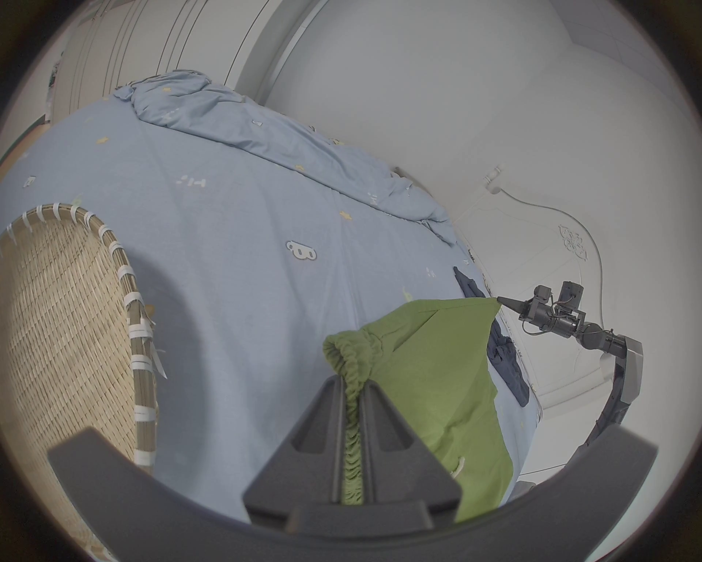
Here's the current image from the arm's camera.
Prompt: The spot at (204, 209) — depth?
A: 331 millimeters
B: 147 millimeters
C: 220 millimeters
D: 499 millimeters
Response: C: 220 millimeters

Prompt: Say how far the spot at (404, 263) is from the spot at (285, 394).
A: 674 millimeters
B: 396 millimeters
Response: B: 396 millimeters

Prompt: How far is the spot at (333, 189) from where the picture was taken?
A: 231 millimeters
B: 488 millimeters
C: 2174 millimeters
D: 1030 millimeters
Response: B: 488 millimeters

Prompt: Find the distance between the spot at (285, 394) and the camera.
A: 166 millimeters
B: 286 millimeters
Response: A: 166 millimeters

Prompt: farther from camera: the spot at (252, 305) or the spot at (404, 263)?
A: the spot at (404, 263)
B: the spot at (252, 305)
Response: A: the spot at (404, 263)

